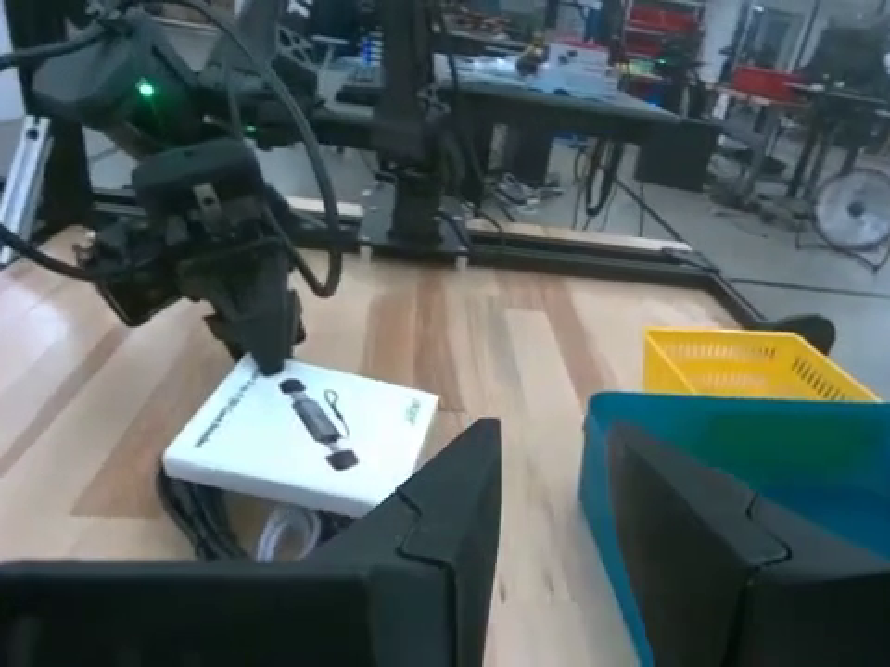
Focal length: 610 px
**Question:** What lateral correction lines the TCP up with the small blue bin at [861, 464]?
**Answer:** 25.0 cm to the right

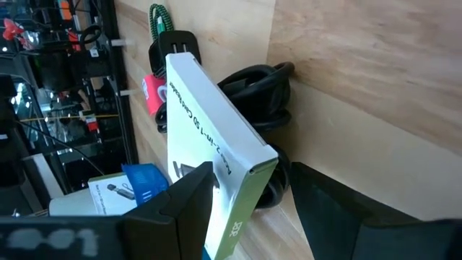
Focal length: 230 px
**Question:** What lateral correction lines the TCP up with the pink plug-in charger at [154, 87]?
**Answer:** 8.8 cm to the left

